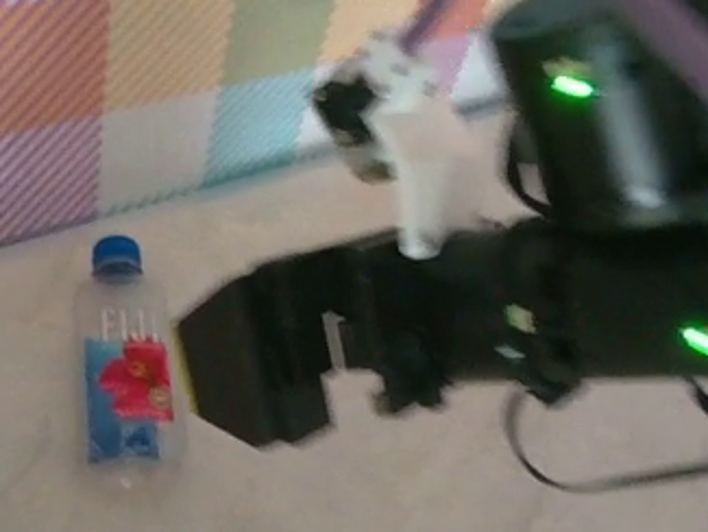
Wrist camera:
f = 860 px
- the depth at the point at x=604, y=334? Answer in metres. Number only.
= 0.257
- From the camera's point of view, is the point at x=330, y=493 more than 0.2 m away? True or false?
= true
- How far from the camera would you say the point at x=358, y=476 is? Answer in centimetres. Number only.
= 52.2
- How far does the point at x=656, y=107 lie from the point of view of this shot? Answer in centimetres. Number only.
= 21.9
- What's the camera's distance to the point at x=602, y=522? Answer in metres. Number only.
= 0.551
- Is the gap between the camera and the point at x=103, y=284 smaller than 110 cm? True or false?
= true
